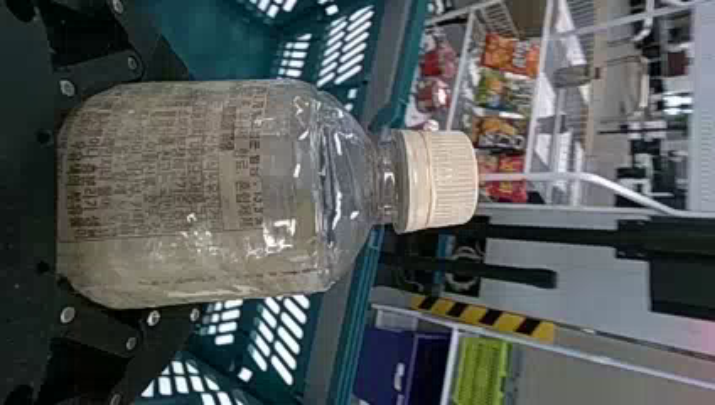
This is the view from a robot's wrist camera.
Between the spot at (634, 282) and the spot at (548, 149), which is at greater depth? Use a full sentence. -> In terms of distance to the camera, between the spot at (634, 282) and the spot at (548, 149) the larger belongs to the spot at (634, 282).
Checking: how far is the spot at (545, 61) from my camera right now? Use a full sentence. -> From where the picture was taken, the spot at (545, 61) is about 118.8 centimetres away.
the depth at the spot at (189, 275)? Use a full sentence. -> The z-distance from the camera to the spot at (189, 275) is 11.5 centimetres.
